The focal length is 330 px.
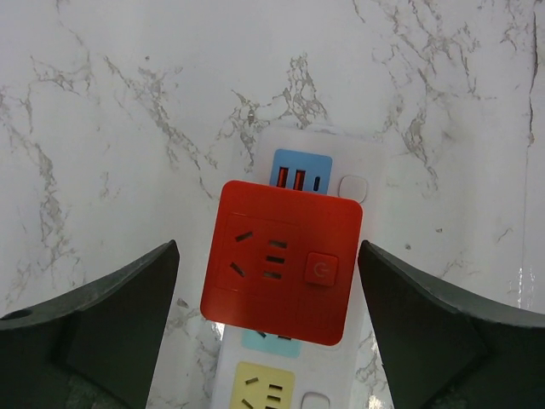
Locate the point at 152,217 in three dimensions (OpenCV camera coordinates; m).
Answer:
(-0.083, 0.009, 0.233)

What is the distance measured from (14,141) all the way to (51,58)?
0.225 ft

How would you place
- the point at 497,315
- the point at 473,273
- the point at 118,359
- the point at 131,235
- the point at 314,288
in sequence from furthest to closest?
the point at 131,235, the point at 473,273, the point at 314,288, the point at 118,359, the point at 497,315

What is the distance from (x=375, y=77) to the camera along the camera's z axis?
0.737 ft

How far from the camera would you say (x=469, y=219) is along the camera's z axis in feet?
0.702

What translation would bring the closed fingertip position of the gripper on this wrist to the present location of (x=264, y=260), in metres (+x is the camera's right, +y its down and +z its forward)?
(-0.001, 0.001, -0.014)

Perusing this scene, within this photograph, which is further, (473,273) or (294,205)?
(473,273)

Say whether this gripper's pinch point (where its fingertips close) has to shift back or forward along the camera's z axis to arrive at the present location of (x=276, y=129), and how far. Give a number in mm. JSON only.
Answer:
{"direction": "forward", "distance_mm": 53}

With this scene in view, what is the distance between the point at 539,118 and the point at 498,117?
0.082ft

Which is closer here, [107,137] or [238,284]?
[238,284]

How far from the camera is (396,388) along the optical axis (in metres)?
0.107

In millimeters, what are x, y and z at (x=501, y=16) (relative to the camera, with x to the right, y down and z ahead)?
(153, -125, 219)

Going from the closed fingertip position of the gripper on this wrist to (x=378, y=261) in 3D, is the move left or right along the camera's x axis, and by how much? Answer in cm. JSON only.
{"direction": "right", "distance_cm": 4.2}

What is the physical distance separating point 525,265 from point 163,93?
0.269 m

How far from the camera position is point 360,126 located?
0.224m

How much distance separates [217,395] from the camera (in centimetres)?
19.2

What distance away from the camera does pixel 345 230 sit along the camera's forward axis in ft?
0.435

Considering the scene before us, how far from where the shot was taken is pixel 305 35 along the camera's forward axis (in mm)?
231

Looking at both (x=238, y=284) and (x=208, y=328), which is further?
(x=208, y=328)

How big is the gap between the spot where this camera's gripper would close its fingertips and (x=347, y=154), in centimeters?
8.1

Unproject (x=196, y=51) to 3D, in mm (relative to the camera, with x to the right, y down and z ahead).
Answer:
(-53, -110, 237)

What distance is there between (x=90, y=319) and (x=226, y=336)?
12.6cm

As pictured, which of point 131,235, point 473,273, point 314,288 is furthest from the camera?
point 131,235

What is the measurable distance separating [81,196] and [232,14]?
0.170 m

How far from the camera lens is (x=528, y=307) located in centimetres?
20.8

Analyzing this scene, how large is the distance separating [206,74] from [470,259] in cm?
21.7

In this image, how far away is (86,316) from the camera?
0.078 metres
